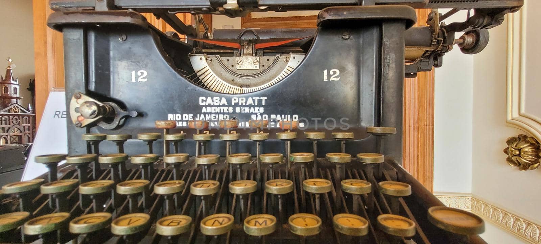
**Let me know the length of the round typewriter key at pixel <456, 221>. Answer in a sentence.**
It comes to about 18 millimeters.

**distance from camera to the round typewriter key at pixel <456, 221>? Tell me briefly.**
100 millimeters.

